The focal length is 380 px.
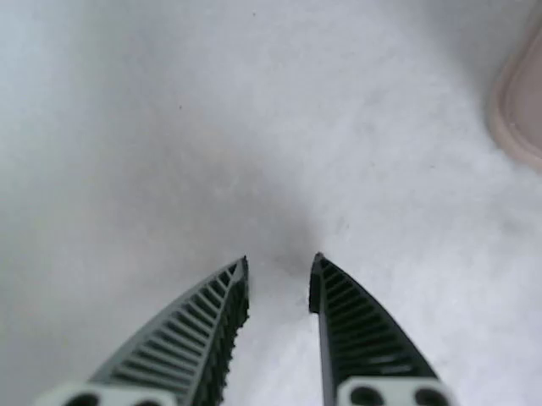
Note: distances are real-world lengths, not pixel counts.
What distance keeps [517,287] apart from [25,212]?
6.99 inches

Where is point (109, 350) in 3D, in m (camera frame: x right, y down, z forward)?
(-0.061, 0.055, 0.145)

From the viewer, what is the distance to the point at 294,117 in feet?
0.44

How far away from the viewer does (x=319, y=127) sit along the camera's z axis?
0.13m

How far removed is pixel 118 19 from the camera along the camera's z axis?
13.8 cm

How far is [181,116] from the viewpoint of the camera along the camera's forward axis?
0.451 feet

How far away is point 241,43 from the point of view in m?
0.13

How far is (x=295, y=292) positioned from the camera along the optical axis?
0.14 metres

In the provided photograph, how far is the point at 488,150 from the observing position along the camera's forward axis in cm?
12.7

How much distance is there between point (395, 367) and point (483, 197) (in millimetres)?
72

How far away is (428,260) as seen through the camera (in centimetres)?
13.1

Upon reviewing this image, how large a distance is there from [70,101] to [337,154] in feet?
0.33

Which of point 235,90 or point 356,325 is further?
point 235,90

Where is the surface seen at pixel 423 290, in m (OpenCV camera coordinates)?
(0.052, 0.030, 0.131)

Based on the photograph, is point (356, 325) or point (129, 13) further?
point (129, 13)

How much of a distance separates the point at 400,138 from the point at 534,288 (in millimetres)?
67

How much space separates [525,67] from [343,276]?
89mm

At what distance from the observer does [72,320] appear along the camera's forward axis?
145 mm

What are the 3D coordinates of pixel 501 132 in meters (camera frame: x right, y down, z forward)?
(0.075, -0.023, 0.125)

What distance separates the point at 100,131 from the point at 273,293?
0.285 feet

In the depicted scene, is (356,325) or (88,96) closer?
(356,325)
